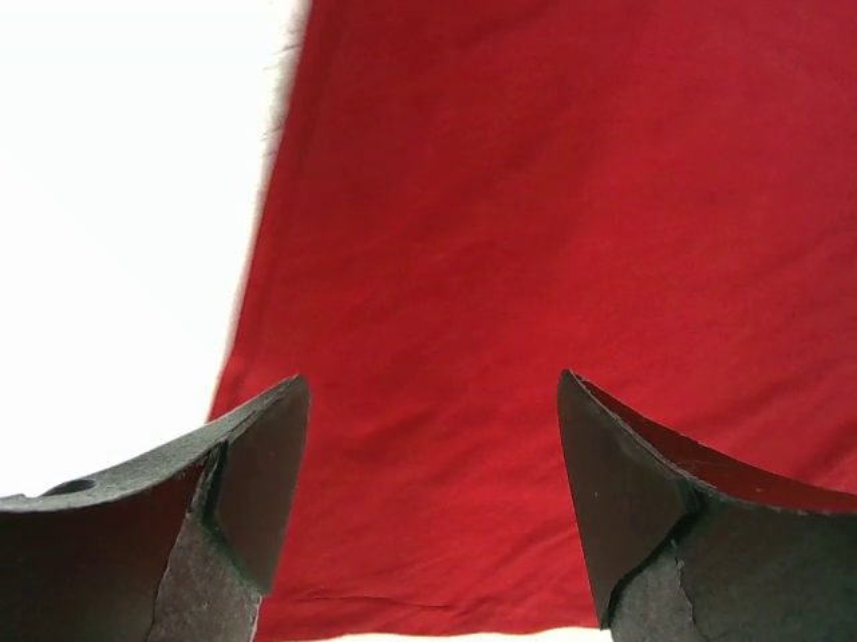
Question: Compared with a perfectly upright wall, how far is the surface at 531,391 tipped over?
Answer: 90 deg.

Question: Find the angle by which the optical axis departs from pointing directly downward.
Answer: 25 deg.

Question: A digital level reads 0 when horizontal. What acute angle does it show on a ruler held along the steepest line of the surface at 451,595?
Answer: 0 deg.

